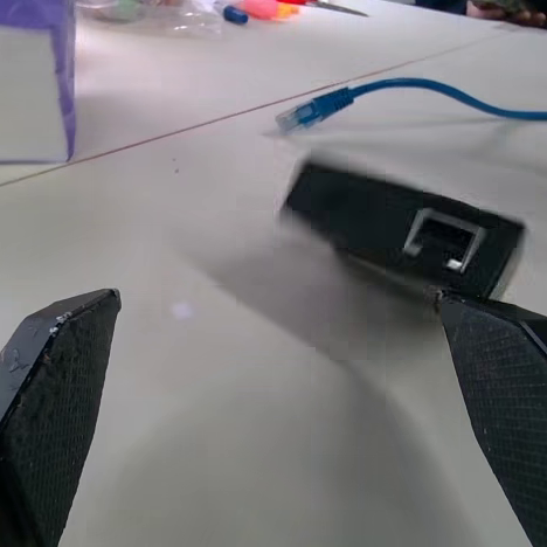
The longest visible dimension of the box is 5 cm.
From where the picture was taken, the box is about 11 cm away.
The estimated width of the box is 2 cm.
